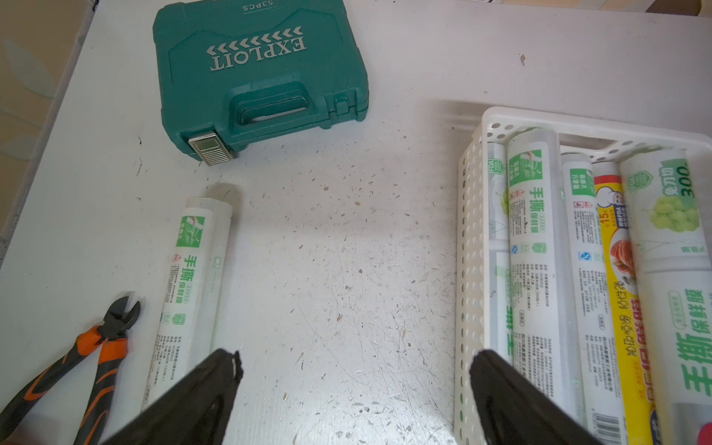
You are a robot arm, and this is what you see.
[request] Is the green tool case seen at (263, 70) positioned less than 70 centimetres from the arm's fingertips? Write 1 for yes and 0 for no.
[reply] 1
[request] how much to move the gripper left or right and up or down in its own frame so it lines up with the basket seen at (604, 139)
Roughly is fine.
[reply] 28 centimetres to the right, 4 centimetres up
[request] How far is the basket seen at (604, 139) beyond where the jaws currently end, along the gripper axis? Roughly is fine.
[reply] 23 centimetres
